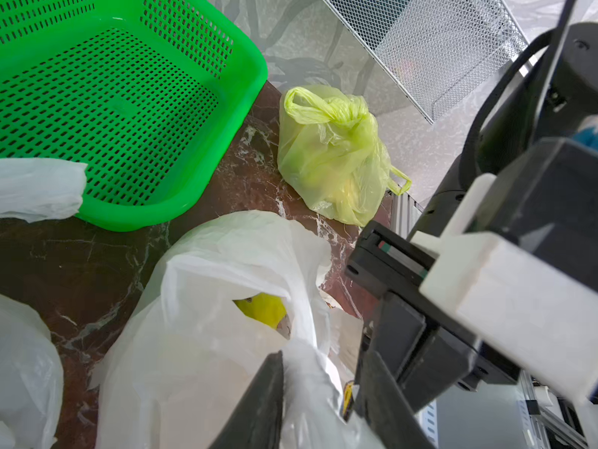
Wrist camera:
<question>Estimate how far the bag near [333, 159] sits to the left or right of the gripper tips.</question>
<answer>right 1.8cm</answer>
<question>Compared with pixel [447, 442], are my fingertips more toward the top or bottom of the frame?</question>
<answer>top</answer>
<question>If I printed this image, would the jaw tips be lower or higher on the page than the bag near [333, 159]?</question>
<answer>lower</answer>
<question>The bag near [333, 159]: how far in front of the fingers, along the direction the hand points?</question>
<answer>36.6cm</answer>
